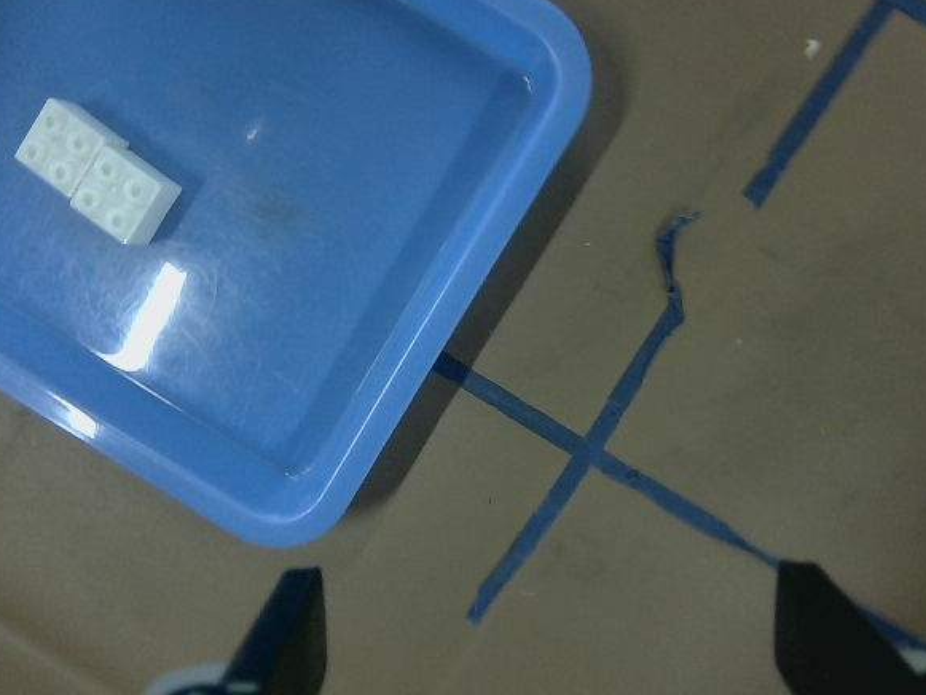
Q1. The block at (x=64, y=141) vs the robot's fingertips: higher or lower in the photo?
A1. higher

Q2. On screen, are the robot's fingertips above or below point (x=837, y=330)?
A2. below

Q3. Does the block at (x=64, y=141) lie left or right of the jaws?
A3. left

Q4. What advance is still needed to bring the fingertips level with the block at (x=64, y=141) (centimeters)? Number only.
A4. 18.2

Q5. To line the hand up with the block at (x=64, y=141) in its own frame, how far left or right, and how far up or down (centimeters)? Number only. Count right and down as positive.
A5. (-20.2, -11.5)

